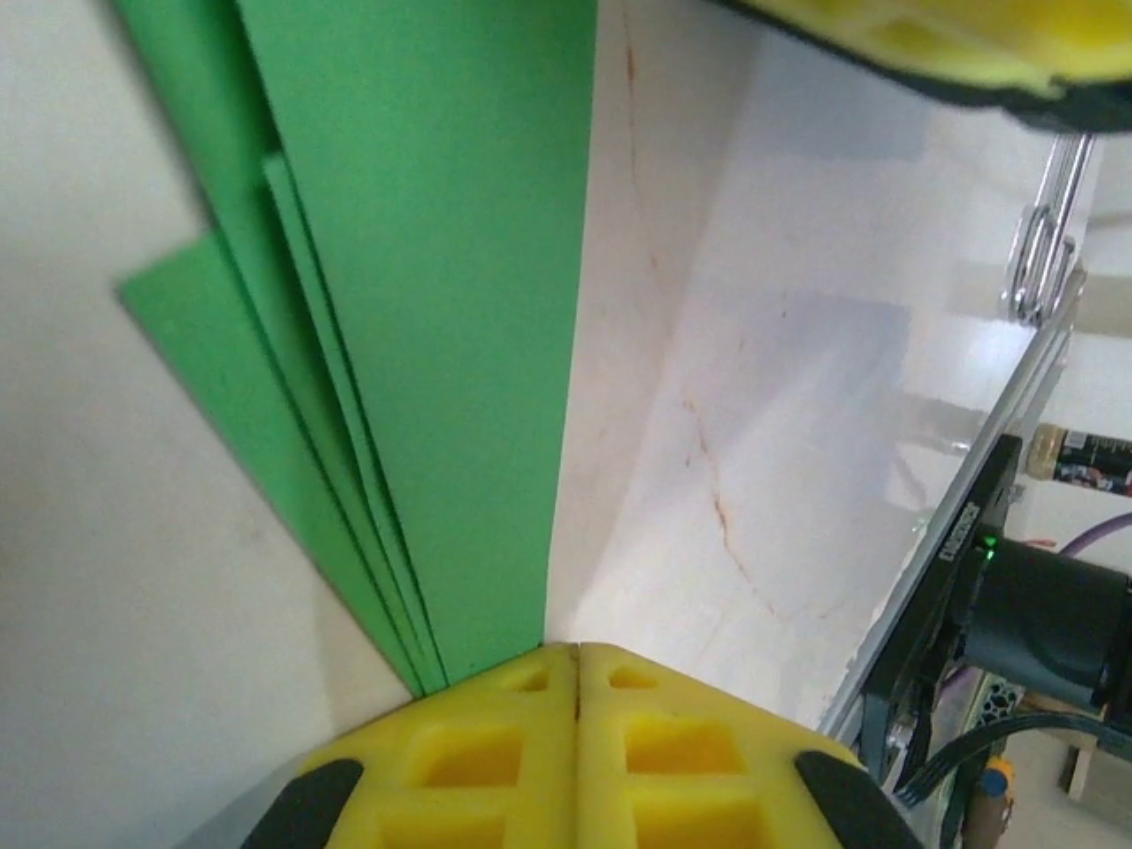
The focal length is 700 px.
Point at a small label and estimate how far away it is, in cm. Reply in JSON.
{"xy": [1083, 457], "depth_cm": 45.2}
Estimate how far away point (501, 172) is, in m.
0.066
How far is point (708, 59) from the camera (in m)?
0.089
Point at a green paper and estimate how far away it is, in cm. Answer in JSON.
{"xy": [444, 264], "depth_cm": 6.4}
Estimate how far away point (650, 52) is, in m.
0.080
